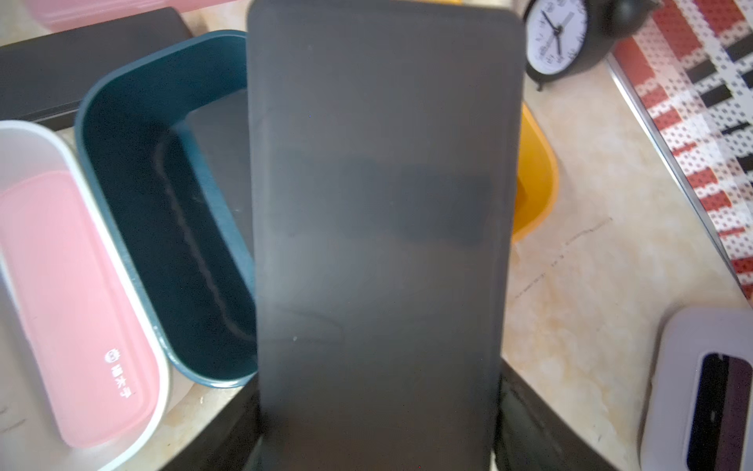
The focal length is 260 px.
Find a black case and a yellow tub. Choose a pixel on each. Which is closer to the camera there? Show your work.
Black case: at (385, 87), depth ≈ 6.4 cm
Yellow tub: at (537, 170), depth ≈ 24.4 cm
Depths: 6.4 < 24.4
Closer: black case
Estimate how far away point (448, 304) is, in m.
0.07
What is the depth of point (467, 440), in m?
0.07
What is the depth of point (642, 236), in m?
0.30
